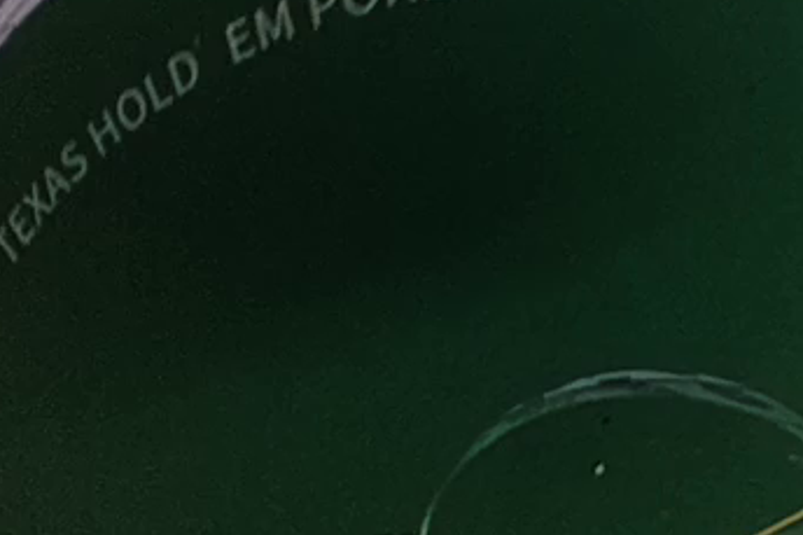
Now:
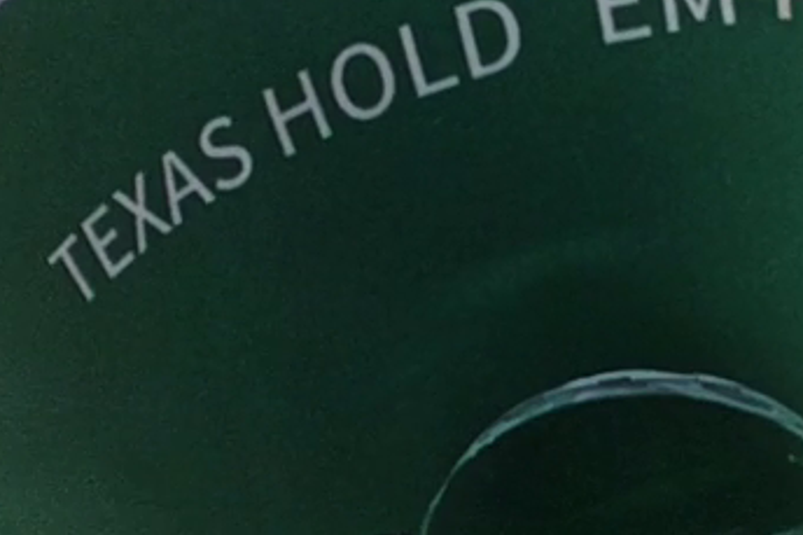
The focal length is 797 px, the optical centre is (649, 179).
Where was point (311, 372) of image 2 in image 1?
[124, 269]
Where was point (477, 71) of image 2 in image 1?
[180, 91]
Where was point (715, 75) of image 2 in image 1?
[287, 65]
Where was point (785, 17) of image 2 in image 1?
[317, 28]
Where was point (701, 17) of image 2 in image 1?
[277, 38]
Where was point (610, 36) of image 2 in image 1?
[236, 59]
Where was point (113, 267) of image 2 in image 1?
[25, 239]
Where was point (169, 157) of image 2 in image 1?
[47, 170]
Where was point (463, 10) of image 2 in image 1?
[171, 61]
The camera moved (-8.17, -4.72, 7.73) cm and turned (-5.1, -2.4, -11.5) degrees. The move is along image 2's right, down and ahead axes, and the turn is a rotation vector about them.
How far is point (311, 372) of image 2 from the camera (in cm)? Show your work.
In image 1: (124, 269)
Lens distortion: too large to triangulate
Estimated depth ~ 10.5 cm
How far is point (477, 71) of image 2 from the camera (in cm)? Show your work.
In image 1: (180, 91)
Lens distortion: too large to triangulate
Estimated depth ~ 10.4 cm
